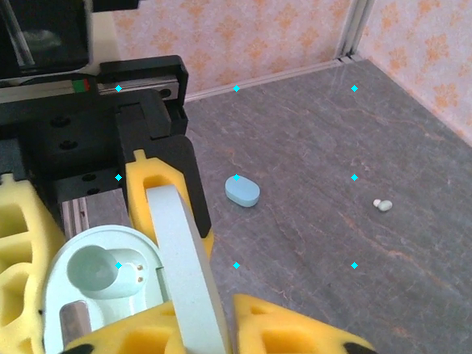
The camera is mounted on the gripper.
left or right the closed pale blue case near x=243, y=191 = right
